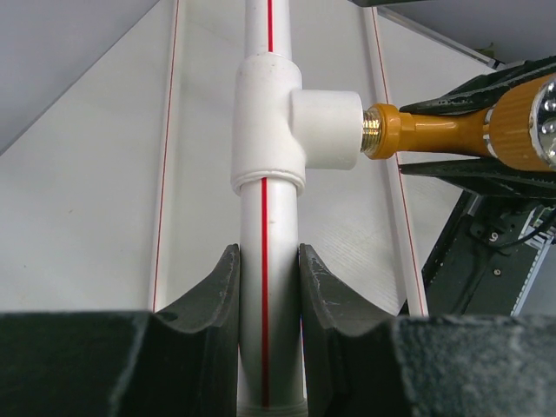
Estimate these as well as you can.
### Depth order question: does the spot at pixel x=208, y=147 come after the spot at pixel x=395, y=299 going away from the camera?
Yes.

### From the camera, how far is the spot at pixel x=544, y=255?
Roughly 53.5 centimetres.

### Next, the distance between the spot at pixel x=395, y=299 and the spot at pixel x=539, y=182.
Roughly 37.7 centimetres.

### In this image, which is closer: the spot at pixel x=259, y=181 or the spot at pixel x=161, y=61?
The spot at pixel x=259, y=181.

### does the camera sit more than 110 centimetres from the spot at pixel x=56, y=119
No.

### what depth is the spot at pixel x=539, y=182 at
Roughly 17.2 centimetres.

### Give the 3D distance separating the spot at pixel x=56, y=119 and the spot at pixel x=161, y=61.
Roughly 22.1 centimetres.

